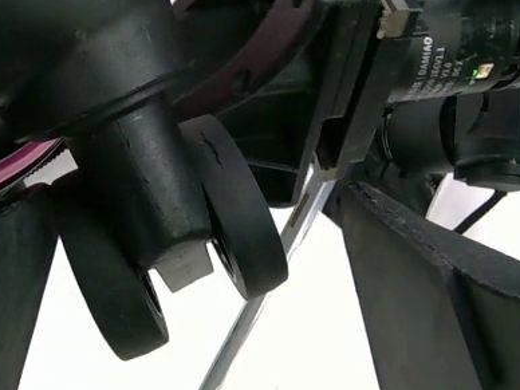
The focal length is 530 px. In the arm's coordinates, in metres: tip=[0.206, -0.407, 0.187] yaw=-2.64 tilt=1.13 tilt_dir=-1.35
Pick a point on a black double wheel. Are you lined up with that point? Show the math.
Black double wheel: at (176, 235)
Where the gripper would land if lowered straight down: (52, 206)
Error right in the image ≈ -0.020 m, after correcting for the viewing angle (in raw pixels, the point is right of the landing spot)
Error up in the image ≈ -0.012 m
Image right, in the arm's axes = (cos(yaw), sin(yaw)) = (cos(-2.64), sin(-2.64)) = (-0.877, -0.481)
Image up, in the arm's axes = (-sin(yaw), cos(yaw)) = (0.481, -0.877)
Move = error right · image right + error up · image up = -0.020 · (-0.877, -0.481) + (-0.012) · (0.481, -0.877) = (0.012, 0.020) m
New position = tip + move = (0.206, -0.407) + (0.012, 0.020) = (0.218, -0.387) m
Length of the move = √(0.012² + 0.020²) = 0.023 m
Lined up (within 0.02 m)? 0.023 ≥ 0.02, so no
